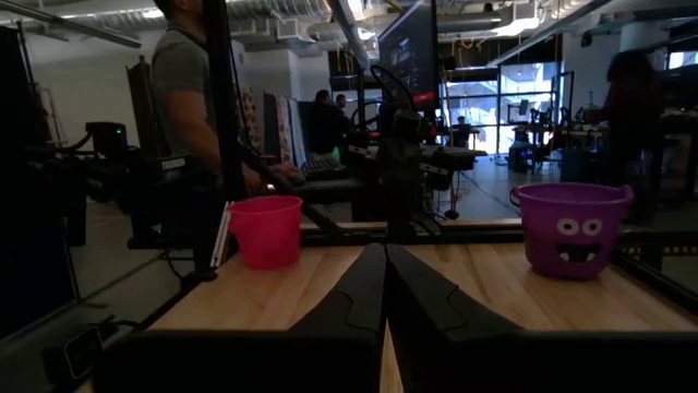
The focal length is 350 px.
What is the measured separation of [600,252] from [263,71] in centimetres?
571.7

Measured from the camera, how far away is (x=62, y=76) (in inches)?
147.00

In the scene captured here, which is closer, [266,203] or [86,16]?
[266,203]

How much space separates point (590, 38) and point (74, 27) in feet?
23.033

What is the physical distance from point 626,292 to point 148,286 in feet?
9.492

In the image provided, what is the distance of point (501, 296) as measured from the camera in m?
0.522

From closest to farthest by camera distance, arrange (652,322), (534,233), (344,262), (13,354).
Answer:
(652,322)
(534,233)
(344,262)
(13,354)

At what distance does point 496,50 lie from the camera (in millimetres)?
5696

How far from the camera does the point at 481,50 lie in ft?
18.698

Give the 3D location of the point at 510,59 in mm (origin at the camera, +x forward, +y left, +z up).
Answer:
(5655, -2557, 2235)

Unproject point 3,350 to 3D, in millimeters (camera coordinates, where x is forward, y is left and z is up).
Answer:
(1891, 1866, -815)

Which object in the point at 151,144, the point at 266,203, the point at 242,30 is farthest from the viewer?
the point at 242,30

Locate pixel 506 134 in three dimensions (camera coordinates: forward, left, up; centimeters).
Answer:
(570.2, -249.9, 103.3)

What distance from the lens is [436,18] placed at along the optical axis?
108.4 centimetres

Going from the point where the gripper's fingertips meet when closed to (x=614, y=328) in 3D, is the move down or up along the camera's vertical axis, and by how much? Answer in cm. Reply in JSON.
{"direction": "down", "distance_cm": 13.9}

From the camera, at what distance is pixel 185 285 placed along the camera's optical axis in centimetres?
62.3

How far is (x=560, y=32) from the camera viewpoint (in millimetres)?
5384

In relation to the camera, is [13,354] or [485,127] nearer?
[13,354]

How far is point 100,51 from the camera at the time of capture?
3.952 m

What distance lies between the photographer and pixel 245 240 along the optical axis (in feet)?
2.160

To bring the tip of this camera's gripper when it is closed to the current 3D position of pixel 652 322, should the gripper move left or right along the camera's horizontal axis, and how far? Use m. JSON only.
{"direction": "right", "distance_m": 0.363}

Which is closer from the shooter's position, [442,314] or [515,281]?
[442,314]

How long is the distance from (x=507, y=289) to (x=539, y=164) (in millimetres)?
5702

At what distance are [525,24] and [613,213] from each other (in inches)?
235.36

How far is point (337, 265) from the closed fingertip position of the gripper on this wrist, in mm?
582

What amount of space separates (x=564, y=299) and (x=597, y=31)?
21.278ft

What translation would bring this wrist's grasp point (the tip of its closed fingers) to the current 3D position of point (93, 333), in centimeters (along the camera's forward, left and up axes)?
(29.2, 30.6, -13.5)
